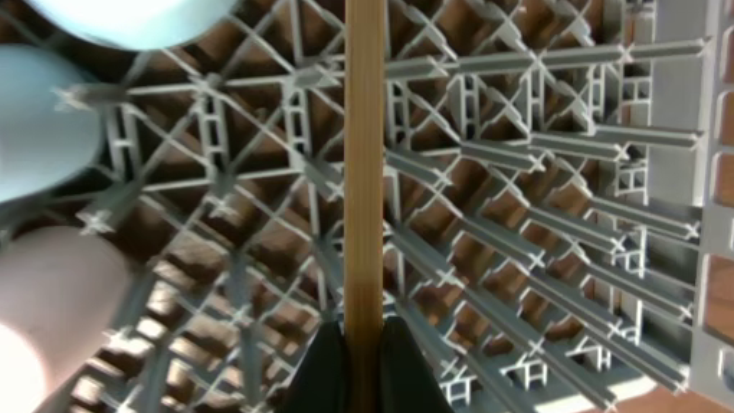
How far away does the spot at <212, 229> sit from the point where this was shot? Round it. 29 cm
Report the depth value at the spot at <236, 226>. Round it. 30 cm
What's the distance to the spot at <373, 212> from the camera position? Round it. 9 cm
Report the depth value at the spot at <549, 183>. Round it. 35 cm
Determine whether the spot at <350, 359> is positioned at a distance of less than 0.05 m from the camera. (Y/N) N
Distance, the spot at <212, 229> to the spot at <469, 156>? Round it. 17 cm
